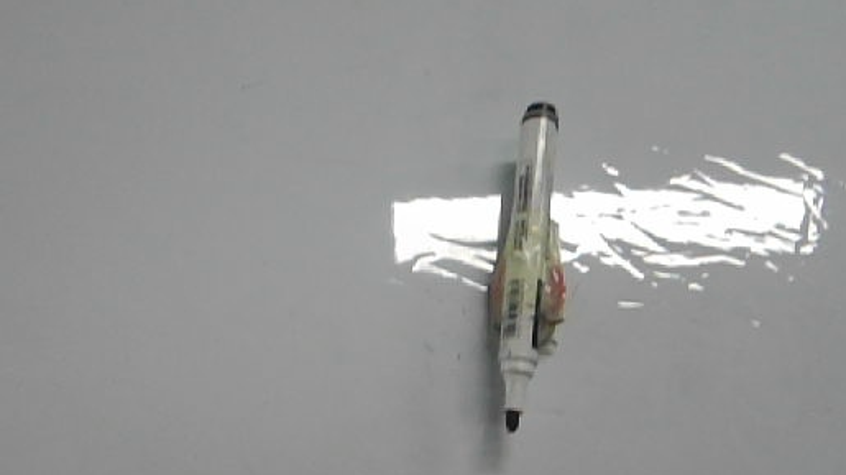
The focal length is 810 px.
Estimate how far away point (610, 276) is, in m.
0.337
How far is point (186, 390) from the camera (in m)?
0.316
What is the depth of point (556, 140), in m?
0.332
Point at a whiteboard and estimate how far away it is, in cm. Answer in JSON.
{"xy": [166, 211], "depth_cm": 34.4}
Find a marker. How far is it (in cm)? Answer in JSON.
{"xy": [528, 286], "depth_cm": 30.5}
